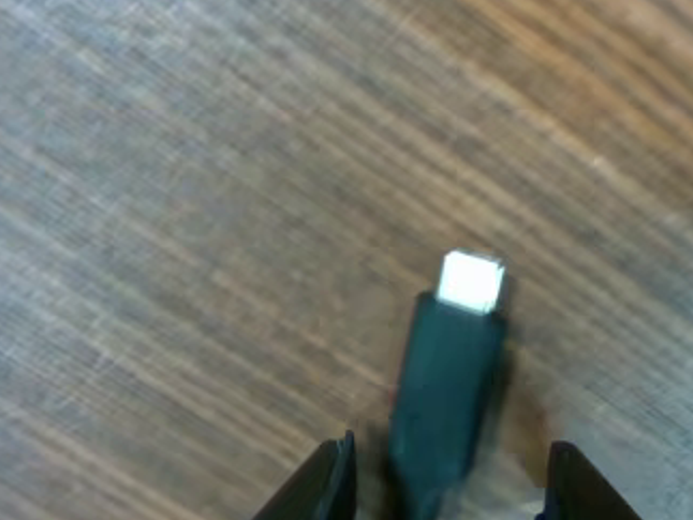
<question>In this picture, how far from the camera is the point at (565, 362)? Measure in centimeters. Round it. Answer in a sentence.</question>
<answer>The camera is 9 cm from the point at (565, 362).</answer>
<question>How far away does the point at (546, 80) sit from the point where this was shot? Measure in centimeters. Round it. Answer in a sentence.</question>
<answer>It's about 8 cm away.</answer>
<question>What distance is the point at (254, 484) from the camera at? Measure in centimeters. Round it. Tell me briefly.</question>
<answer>Roughly 10 cm from the viewpoint.</answer>
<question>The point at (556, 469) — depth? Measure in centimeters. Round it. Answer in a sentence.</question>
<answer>The camera is 8 cm from the point at (556, 469).</answer>
